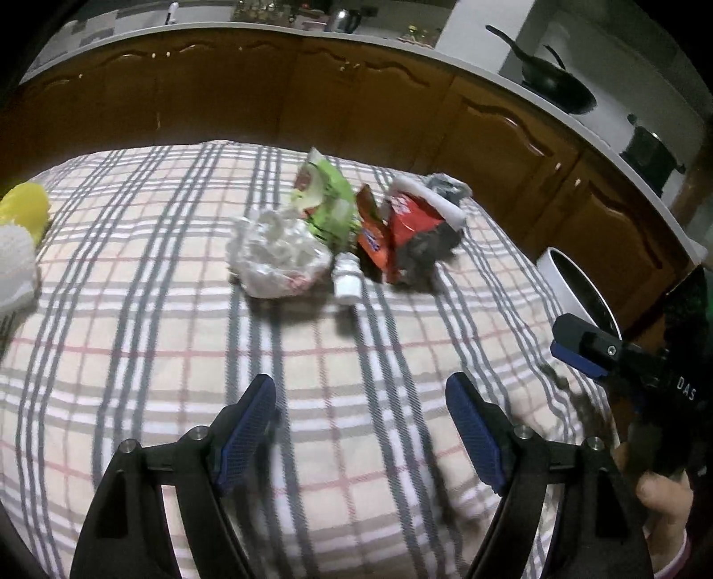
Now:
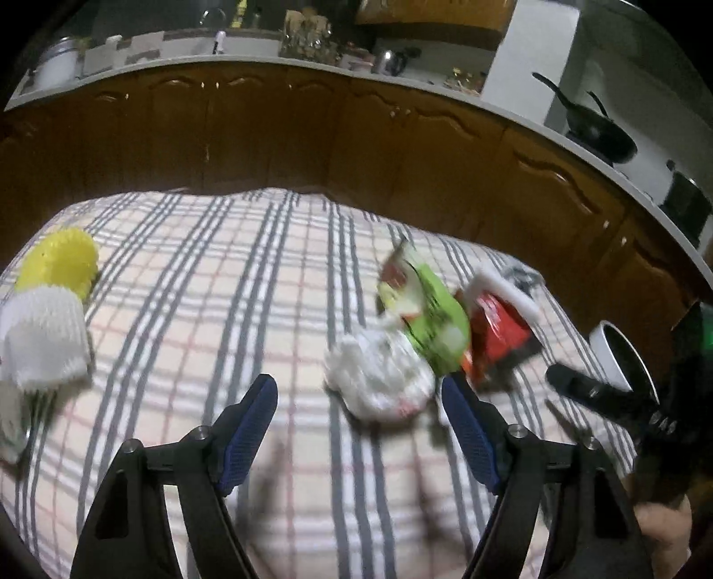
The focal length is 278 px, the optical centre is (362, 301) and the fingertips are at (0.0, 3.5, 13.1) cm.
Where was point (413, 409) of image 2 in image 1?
[303, 281]
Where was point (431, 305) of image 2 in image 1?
[326, 190]
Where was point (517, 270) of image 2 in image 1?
[441, 181]
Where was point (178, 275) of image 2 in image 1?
[115, 209]
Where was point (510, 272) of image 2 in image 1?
[434, 182]
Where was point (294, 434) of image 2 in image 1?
[195, 320]
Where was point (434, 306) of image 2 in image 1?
[328, 190]
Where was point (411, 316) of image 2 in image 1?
[313, 208]
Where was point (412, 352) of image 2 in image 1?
[308, 233]
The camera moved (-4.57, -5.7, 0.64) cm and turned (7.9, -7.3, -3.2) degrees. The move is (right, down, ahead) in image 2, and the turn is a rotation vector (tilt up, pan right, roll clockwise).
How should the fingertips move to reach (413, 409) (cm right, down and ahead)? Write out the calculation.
Same point in image 1: (303, 281)
Lens distortion: too large to triangulate
Estimated depth ≈ 15.6 cm
Right of the camera ≈ 3.1 cm
Down from the camera ≈ 6.5 cm
From the fingertips = (right, down, depth) - fingertips = (3.1, 6.5, 15.6) - (0.0, 3.5, 13.1) = (3.1, 3.0, 2.5) cm
Would the fingertips close on that exact spot? no
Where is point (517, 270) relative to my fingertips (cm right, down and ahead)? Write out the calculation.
Same point in image 1: (441, 181)
Lens distortion: too large to triangulate
Estimated depth ≈ 28.1 cm
Right of the camera ≈ 17.7 cm
Down from the camera ≈ -3.5 cm
From the fingertips = (right, down, depth) - fingertips = (17.7, -3.5, 28.1) - (0.0, 3.5, 13.1) = (17.7, -7.0, 15.0) cm
Would the fingertips close on that exact spot? no
